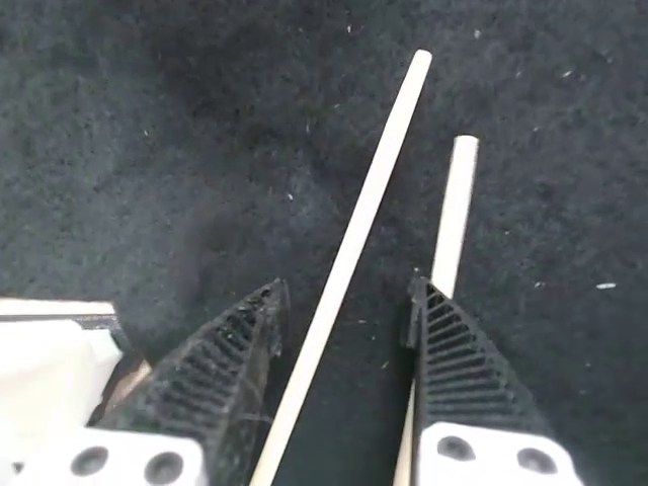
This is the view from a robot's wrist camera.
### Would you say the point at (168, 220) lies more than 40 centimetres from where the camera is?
No

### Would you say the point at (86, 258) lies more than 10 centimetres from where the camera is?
Yes

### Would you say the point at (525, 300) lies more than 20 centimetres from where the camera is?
No

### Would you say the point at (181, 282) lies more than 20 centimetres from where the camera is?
No

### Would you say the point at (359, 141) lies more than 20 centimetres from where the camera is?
No

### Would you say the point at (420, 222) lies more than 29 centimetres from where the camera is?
No

